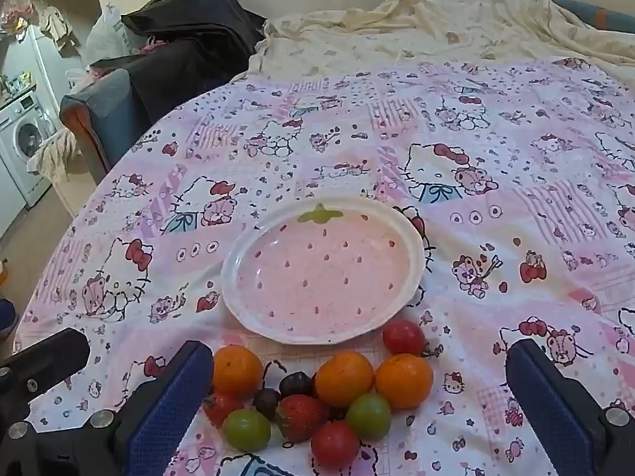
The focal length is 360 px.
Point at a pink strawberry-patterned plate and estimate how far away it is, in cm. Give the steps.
Position in the image: (242, 297)
Opposite edges: (227, 308), (417, 233)
Size in the image = sqrt((417 - 227)^2 + (308 - 233)^2) = 204 px
True size ≈ 19.8 cm
Distance = focal length * true size / size in the image = 360 * 19.8 / 204 = 34.9 cm
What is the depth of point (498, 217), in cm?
35.8
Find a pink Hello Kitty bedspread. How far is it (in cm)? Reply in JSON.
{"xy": [546, 234], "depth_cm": 32.2}
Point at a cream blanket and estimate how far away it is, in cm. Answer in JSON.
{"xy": [489, 21], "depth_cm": 111.8}
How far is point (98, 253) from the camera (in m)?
0.370
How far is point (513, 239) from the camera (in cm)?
33.4
